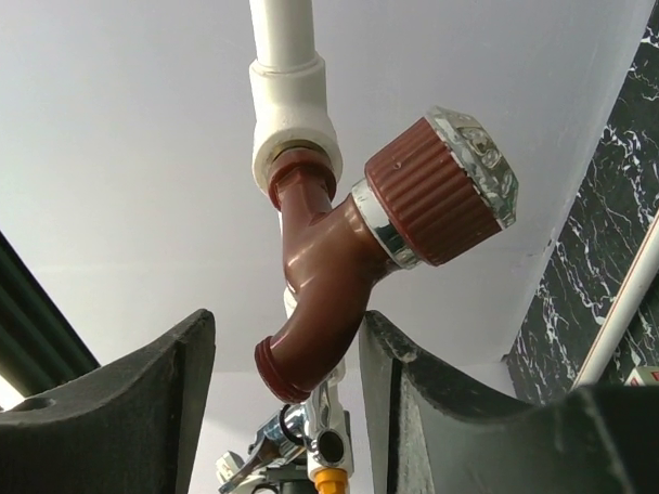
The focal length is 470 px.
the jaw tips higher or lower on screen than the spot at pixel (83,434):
Higher.
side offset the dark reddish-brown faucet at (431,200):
1.5 inches right.
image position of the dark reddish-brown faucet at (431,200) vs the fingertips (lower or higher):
Higher.
